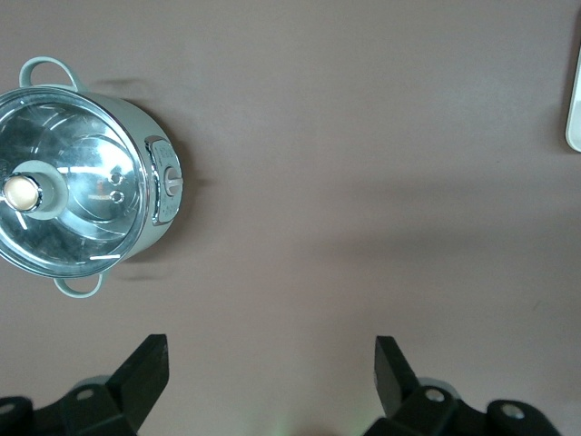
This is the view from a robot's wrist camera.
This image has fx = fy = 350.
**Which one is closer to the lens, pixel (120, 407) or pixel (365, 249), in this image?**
Pixel (120, 407) is the nearer one.

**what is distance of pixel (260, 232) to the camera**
The camera is 58.3 cm from pixel (260, 232).

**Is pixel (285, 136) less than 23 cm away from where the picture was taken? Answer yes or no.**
No.

